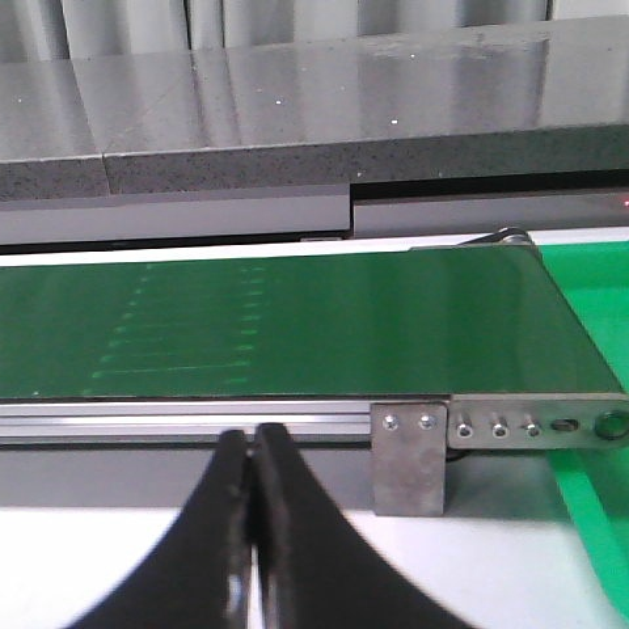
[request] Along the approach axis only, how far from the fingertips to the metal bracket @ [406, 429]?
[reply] 150 mm
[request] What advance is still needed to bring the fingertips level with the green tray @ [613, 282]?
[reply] 338 mm
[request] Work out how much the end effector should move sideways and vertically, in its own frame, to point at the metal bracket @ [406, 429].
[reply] Right: 69 mm; down: 84 mm
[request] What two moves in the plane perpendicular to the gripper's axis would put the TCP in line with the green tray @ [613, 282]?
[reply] Right: 261 mm; down: 80 mm
